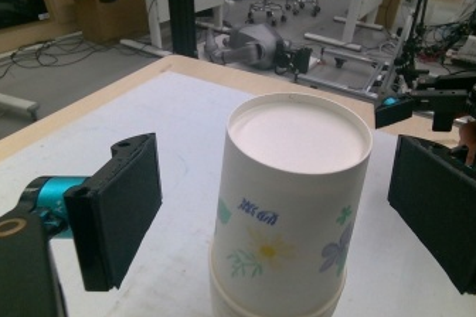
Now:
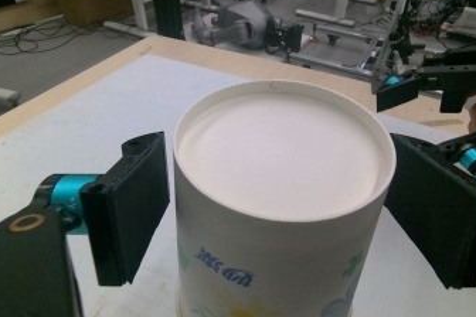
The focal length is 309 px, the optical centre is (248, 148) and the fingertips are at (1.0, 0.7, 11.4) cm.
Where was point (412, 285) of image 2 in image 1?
[405, 281]
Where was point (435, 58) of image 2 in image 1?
[427, 83]
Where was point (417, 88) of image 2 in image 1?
[411, 108]
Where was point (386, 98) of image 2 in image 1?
[382, 116]
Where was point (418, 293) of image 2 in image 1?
[411, 289]
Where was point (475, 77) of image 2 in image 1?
[461, 100]
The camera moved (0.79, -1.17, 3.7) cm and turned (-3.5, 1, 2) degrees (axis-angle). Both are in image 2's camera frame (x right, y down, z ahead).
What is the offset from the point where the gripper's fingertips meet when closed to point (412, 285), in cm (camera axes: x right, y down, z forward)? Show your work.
Same point in image 1: (405, 281)
Lens distortion: small
Corrected for the turn = (405, 281) rotated by (3.5, -1, -2) degrees = (399, 253)
Parallax in y = 253 - 285 = -32 px
Pixels from centre = 253 - 148 = 105 px
Depth = (focal length * move down - pixels from centre * move ahead) / parallax = (309 * (-1.17) - 105 * 3.7) / (-32) = (-361.53 - 388.5) / (-32) = -750.03 / (-32) = 23.4 cm
Right of the camera ≈ 12.6 cm
Down from the camera ≈ 10.5 cm
Offset = (right, down, depth) - fingertips = (12.6, 10.5, 23.4) - (1.0, 0.7, 11.4) = (11.6, 9.8, 12.0) cm
Between the fingers? no
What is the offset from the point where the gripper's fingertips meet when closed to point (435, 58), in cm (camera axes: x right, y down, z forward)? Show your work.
Same point in image 1: (427, 83)
Lens distortion: small
Corrected for the turn = (427, 83) rotated by (3.5, -1, -2) degrees = (420, 58)
Parallax in x = 420 - 435 = -15 px
Pixels from centre = 420 - 248 = 172 px
Depth = (focal length * move right - pixels from centre * move ahead) / parallax = (309 * 0.79 - 172 * 3.7) / (-15) = (244.11 - 636.4) / (-15) = -392.29 / (-15) = 26.2 cm
Right of the camera ≈ 16.1 cm
Down from the camera ≈ -7.7 cm
Offset = (right, down, depth) - fingertips = (16.1, -7.7, 26.2) - (1.0, 0.7, 11.4) = (15.1, -8.4, 14.8) cm
Between the fingers? no
